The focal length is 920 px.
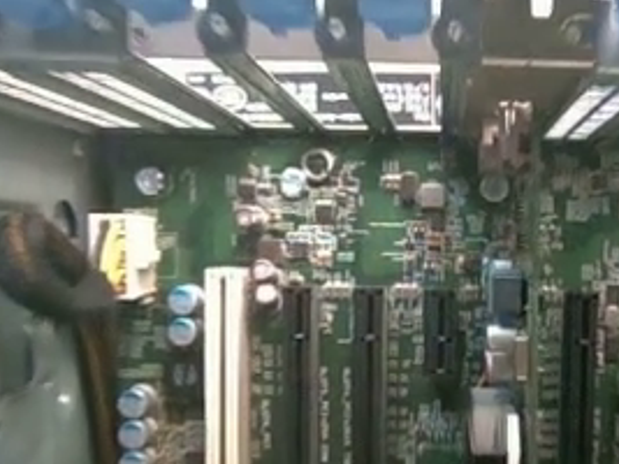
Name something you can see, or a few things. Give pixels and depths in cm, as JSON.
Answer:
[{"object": "motherboard", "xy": [337, 258], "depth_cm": 27.2}]

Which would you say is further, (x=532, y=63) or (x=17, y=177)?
(x=17, y=177)

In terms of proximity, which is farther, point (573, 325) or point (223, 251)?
point (223, 251)

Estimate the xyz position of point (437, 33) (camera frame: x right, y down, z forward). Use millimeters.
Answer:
(22, -34, 159)

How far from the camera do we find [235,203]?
0.906 ft

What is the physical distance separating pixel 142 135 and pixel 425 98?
0.099 metres

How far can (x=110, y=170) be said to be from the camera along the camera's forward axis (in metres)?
0.281

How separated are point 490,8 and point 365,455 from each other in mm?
153

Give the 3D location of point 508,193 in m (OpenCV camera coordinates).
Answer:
(0.059, -0.011, 0.265)

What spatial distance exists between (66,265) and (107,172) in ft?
0.170

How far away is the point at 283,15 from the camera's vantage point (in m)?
0.156

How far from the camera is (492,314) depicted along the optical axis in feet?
0.684

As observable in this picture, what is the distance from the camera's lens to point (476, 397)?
20.2 cm

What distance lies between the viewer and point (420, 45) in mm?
161

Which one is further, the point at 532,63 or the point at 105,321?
the point at 105,321

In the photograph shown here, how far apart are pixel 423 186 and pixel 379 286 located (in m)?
0.032

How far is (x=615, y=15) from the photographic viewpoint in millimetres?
154

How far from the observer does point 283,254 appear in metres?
0.273
